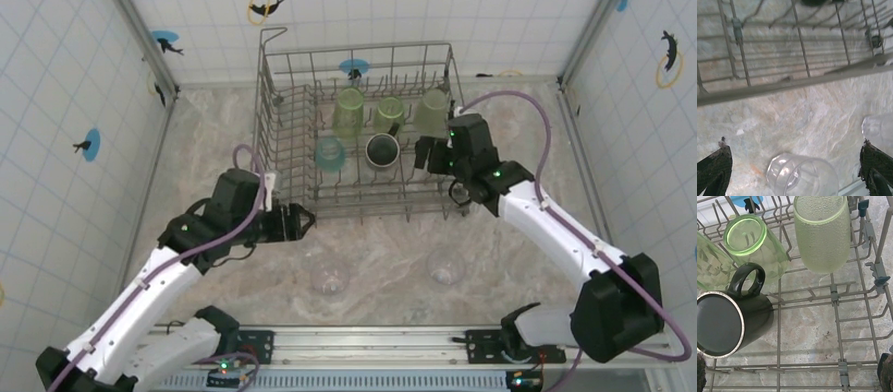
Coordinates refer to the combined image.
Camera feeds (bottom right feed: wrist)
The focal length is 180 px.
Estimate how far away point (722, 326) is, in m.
0.20
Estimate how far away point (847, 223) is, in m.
0.21
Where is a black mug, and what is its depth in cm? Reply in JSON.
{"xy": [724, 323], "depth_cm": 20.5}
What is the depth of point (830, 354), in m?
0.27
